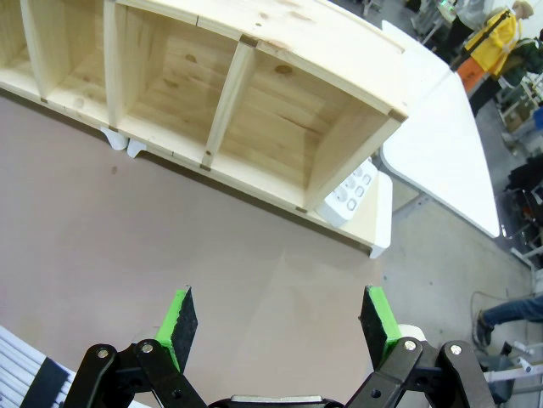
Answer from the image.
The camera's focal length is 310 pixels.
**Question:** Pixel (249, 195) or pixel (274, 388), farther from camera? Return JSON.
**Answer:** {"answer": "pixel (249, 195)"}

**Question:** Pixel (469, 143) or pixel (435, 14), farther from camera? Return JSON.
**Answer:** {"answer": "pixel (435, 14)"}

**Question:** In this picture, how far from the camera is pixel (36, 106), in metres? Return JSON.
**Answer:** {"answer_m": 0.512}

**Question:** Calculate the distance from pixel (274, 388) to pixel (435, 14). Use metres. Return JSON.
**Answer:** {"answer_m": 5.422}

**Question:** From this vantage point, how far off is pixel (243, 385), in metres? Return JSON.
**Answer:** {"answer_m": 0.449}

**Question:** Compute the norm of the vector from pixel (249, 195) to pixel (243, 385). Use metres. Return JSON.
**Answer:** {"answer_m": 0.353}

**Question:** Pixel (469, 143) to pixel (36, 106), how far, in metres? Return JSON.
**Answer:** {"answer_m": 1.510}

